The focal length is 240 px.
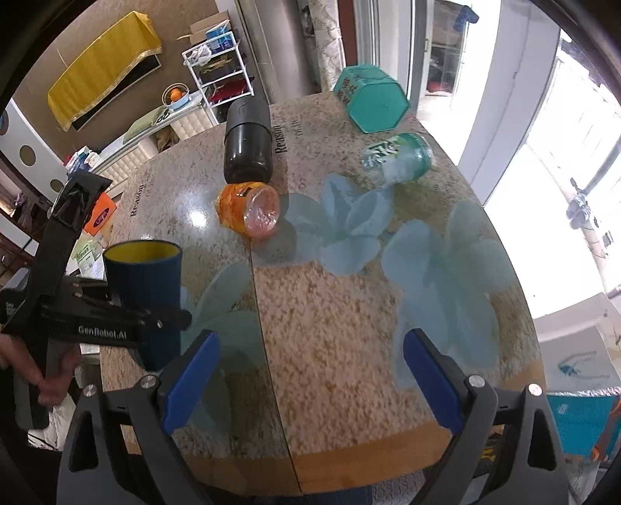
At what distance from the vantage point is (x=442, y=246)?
25.9cm

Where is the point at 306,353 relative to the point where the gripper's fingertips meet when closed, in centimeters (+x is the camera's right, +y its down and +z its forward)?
(-0.8, 5.5, 10.7)

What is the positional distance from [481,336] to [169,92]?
6.494 feet

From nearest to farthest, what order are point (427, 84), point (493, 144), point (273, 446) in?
1. point (273, 446)
2. point (493, 144)
3. point (427, 84)

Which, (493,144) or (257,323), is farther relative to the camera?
(493,144)

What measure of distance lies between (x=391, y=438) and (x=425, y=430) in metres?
0.037

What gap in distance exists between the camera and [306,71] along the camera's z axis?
1201mm

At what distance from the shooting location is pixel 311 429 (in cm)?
20.4

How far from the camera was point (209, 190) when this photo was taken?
35.0 cm

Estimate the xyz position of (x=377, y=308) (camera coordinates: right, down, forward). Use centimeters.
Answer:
(6.8, 4.6, 24.4)

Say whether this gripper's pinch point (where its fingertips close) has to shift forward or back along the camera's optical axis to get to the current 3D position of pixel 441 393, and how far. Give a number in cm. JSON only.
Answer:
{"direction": "back", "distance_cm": 5.6}

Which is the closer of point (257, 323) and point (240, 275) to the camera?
point (257, 323)

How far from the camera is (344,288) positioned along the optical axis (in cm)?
25.8

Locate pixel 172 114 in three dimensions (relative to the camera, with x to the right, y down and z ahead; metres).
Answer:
(-0.980, -1.052, 1.197)

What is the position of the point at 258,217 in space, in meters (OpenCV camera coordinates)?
(-0.061, -0.054, 0.260)

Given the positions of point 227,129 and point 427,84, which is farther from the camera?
point 427,84

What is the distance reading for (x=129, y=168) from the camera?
141.1cm

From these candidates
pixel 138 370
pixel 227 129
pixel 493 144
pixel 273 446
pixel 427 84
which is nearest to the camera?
pixel 273 446

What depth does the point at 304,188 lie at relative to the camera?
1.047 ft

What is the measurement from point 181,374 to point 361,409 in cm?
19.3

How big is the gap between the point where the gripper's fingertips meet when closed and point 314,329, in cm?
12.0

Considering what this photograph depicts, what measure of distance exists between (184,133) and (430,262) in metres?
1.804

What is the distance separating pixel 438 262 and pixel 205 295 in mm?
288

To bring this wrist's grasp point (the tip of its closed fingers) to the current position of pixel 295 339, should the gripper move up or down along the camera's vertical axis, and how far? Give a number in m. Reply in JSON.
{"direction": "down", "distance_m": 0.042}

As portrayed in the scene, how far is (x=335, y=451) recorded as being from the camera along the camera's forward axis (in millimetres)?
190

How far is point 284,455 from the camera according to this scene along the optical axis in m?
0.194

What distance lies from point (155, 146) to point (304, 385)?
2103 mm
